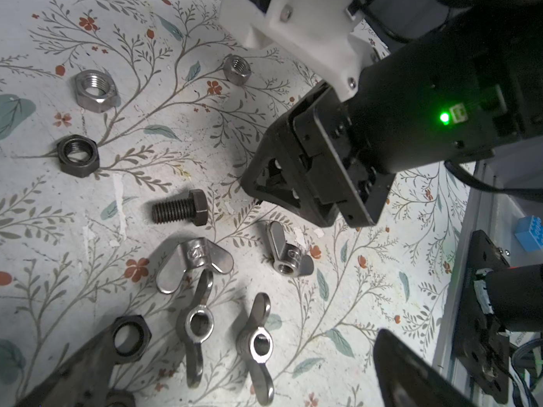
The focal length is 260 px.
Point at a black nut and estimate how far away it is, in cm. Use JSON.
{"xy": [77, 160], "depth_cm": 16.4}
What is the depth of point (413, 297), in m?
0.264
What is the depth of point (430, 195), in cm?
35.7
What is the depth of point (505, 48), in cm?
9.1
